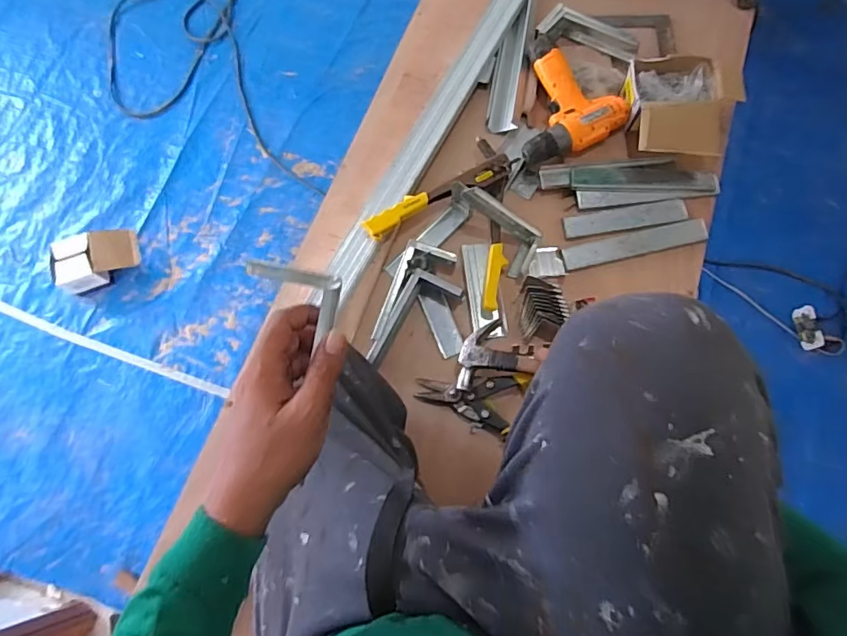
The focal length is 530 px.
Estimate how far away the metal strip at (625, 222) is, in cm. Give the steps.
Opposite edges: (563, 229), (686, 209)
True size: about 19.9 cm
Apparent size = sqrt((686 - 563)^2 + (229 - 209)^2) = 125 px
Distance from the camera = focal length * true size / apparent size = 530 * 19.9 / 125 = 84.4 cm
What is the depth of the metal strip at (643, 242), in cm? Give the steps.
Opposite edges: (563, 260), (707, 228)
True size: about 23.1 cm
Apparent size = sqrt((707 - 563)^2 + (260 - 228)^2) = 148 px
Distance from the camera = focal length * true size / apparent size = 530 * 23.1 / 148 = 82.7 cm
